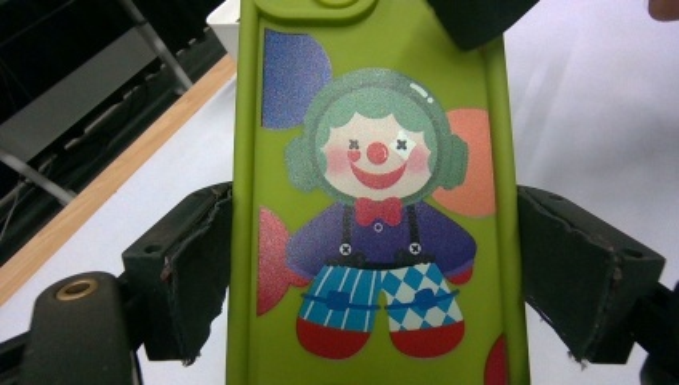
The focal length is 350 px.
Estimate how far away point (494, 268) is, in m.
0.08
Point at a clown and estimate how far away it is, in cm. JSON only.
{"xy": [378, 151], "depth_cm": 8.0}
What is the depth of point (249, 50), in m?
0.08
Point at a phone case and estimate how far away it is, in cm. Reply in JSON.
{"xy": [375, 300], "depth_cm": 7.5}
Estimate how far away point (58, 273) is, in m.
0.32
